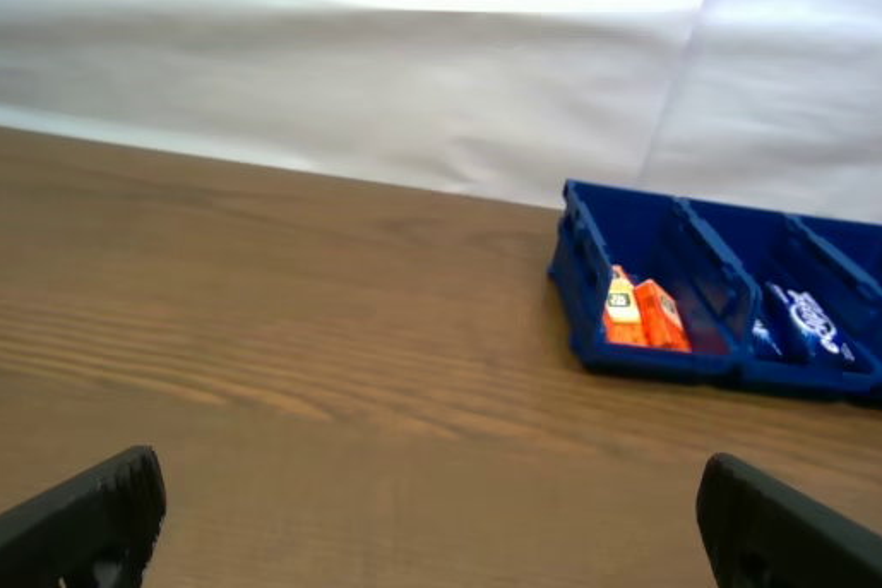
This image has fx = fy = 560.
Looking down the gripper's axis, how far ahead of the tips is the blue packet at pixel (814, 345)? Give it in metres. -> Estimated 0.256 m.
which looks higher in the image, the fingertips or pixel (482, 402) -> In the image, pixel (482, 402) appears higher than the fingertips.
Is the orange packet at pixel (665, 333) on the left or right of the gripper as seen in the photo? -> It's right for the orange packet at pixel (665, 333).
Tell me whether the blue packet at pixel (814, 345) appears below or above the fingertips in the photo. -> The blue packet at pixel (814, 345) appears above the fingertips in the photo.
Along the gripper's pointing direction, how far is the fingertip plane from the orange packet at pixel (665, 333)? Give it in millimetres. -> 268 mm ahead.
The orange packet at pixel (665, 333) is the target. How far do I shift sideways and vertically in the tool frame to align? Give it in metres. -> Shift 0.154 m to the right and 0.131 m down.
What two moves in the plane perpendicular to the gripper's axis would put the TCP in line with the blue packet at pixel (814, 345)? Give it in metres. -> Aligning the claw with the blue packet at pixel (814, 345) in the end effector's frame takes 0.248 m to the right and 0.129 m down.
